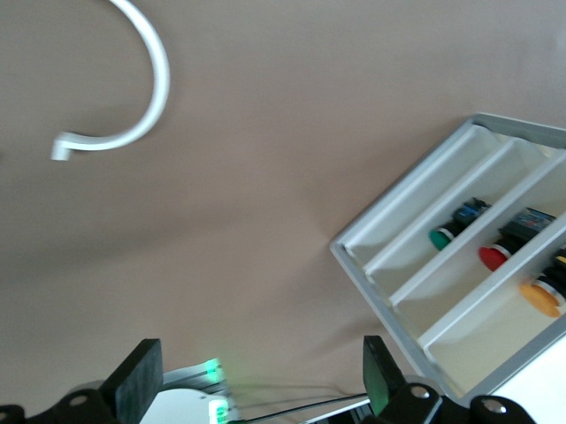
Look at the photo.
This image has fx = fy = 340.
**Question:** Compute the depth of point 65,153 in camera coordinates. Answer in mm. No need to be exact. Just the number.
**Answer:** 361

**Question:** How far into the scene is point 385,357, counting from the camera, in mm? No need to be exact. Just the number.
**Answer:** 128

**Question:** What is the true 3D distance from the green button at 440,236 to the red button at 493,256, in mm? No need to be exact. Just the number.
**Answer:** 72

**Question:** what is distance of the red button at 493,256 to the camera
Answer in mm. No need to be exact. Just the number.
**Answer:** 366

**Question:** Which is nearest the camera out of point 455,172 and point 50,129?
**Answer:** point 50,129

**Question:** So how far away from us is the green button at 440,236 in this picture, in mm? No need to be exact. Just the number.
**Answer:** 430

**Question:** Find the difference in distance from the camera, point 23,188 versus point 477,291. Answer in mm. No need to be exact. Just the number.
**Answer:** 63

